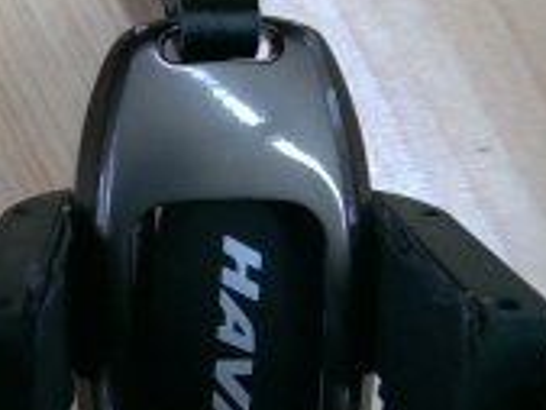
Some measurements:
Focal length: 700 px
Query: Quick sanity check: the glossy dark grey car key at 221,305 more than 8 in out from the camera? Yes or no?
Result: no
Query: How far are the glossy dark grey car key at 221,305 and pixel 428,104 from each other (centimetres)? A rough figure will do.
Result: approx. 7 cm
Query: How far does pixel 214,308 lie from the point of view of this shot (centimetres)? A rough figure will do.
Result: approx. 9 cm
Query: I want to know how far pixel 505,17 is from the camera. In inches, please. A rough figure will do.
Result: approx. 5 in
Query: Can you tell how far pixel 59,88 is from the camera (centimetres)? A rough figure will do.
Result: approx. 13 cm
